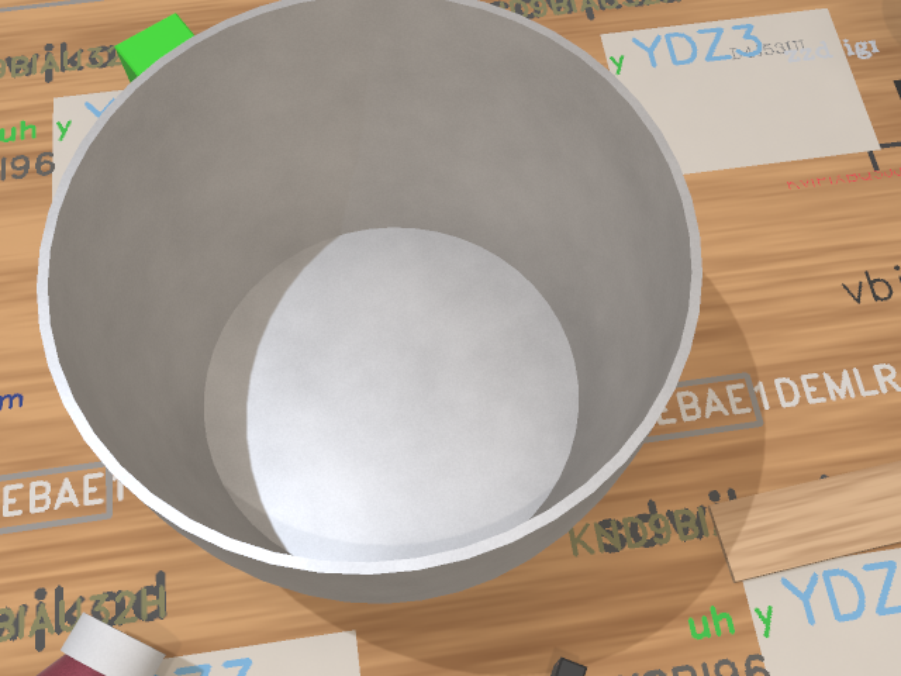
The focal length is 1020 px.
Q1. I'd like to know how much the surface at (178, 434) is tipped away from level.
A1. 74°.

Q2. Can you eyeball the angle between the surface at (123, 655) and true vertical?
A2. 60°.

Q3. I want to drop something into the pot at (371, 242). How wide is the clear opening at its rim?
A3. 17.9 cm.

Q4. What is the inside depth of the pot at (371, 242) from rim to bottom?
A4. 11.5 cm.

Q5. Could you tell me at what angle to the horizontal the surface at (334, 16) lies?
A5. 90°.

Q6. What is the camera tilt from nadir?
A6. 24°.

